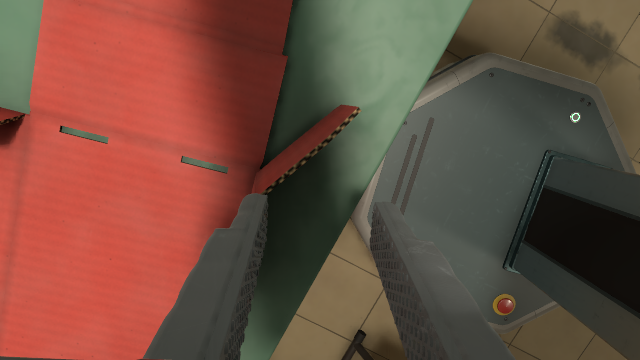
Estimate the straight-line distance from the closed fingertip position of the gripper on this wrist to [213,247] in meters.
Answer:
0.075

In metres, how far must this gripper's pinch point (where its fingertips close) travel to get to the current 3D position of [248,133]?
0.110

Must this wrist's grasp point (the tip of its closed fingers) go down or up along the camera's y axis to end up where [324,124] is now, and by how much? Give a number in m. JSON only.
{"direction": "up", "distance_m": 0.055}

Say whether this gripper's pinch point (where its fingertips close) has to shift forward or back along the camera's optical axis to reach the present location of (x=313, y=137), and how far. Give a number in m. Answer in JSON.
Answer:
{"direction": "forward", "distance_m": 0.047}

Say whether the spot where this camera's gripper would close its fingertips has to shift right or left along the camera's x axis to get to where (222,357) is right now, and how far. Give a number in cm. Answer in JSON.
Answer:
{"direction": "left", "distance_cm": 2.2}

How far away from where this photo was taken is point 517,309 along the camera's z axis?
2.905 ft

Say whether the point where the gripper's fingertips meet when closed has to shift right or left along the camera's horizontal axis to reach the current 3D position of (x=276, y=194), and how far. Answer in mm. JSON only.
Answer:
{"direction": "left", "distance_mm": 31}

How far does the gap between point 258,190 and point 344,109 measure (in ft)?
0.246

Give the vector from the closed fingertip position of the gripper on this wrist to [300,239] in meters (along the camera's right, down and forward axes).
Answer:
(-0.014, 0.023, 0.101)

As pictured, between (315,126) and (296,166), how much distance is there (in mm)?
67

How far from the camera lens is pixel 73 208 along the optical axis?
0.976ft

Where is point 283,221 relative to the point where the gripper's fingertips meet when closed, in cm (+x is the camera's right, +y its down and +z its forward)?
(-2.6, 1.0, 9.8)

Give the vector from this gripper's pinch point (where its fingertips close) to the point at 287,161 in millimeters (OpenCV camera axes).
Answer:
(-19, -31, 39)

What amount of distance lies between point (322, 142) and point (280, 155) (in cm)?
6.5

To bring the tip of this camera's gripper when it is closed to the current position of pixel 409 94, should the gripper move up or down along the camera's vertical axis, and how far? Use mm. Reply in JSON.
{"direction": "up", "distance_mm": 79}

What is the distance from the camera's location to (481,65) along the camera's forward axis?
800mm

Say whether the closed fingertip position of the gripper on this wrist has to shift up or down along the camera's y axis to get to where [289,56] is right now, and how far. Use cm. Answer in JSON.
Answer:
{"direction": "up", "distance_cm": 10.4}

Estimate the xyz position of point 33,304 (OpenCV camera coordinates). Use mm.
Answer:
(-210, 91, 309)

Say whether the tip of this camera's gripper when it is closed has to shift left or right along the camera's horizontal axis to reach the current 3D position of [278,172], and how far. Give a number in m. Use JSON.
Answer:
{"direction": "left", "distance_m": 0.023}

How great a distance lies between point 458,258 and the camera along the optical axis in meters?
0.864
